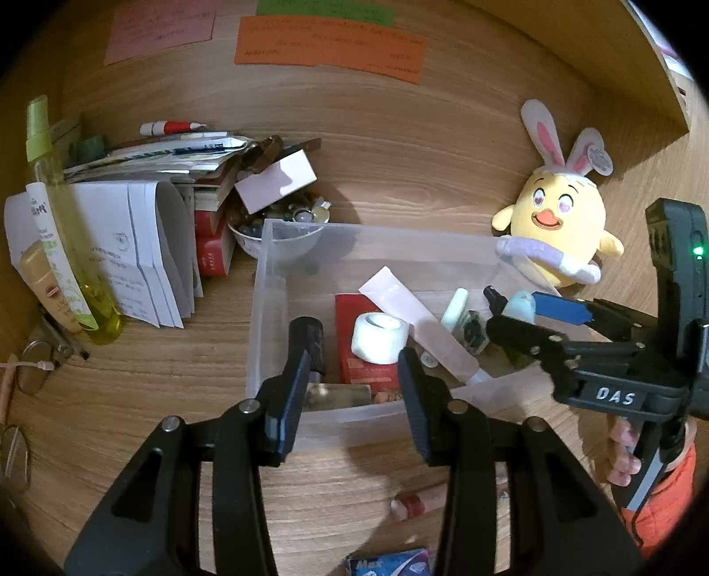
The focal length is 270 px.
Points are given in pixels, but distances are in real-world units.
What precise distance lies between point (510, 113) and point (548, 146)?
7.7 centimetres

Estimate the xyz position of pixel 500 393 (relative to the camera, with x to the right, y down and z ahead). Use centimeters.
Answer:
(9.0, 6.6, 14.1)

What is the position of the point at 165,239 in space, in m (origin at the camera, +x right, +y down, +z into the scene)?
(-0.132, -0.033, 0.156)

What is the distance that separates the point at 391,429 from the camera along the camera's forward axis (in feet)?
0.47

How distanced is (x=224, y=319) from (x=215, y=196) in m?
0.11

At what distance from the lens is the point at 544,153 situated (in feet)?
1.00

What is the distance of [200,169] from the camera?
151 millimetres

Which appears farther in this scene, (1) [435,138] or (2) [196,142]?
(1) [435,138]

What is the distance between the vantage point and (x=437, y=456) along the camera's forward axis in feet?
0.21

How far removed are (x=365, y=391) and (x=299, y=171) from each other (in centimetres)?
19.6

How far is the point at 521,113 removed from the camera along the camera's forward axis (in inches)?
11.05

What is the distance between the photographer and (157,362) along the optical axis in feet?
0.57

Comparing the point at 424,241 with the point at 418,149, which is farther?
the point at 418,149

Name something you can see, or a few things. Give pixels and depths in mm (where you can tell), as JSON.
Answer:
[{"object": "pink tube", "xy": [411, 314]}, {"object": "blue box", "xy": [390, 563]}, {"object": "clear plastic bin", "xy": [283, 247]}, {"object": "yellow-green spray bottle", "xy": [61, 231]}, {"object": "yellow plush chick", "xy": [560, 226], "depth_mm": 275}, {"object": "white tape roll", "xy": [379, 336], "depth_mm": 182}]

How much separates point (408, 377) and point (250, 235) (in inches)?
8.06

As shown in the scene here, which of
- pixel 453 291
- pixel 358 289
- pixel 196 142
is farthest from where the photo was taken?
pixel 453 291

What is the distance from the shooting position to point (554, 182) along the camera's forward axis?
0.913 ft

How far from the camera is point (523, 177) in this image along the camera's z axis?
0.36 m
